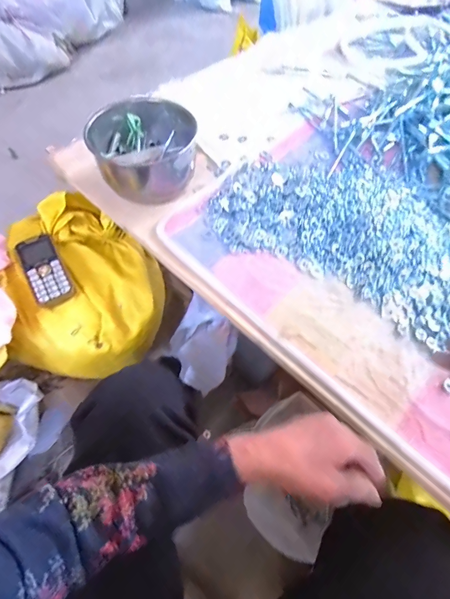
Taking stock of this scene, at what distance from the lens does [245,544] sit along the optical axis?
61.2 centimetres

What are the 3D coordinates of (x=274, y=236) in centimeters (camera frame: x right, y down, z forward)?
(7.4, -9.5, 47.9)

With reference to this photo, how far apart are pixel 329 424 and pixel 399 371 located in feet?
0.498

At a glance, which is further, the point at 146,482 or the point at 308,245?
the point at 308,245

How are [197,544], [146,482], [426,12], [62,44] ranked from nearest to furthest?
[146,482]
[197,544]
[426,12]
[62,44]

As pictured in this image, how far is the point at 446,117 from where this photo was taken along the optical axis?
53.8cm

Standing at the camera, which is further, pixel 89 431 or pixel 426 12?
pixel 426 12

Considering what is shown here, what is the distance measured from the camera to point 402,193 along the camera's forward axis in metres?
0.495

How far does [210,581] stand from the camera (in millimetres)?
593

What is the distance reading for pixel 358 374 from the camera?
0.385 metres

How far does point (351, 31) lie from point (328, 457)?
1.090 metres

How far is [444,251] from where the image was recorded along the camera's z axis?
461 millimetres

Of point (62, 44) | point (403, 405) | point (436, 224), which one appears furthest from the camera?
point (62, 44)

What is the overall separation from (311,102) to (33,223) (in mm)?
606

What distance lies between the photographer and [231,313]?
0.430 m

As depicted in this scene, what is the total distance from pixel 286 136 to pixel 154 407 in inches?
21.80

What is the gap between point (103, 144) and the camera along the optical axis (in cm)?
53.0

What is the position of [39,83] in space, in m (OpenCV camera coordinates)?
(-0.976, -1.136, 1.678)

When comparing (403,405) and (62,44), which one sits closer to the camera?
(403,405)

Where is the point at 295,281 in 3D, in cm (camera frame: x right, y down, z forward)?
(9.9, -2.6, 45.2)

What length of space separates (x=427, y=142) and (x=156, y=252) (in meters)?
0.495

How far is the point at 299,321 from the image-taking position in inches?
16.60

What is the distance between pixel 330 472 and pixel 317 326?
7.25 inches
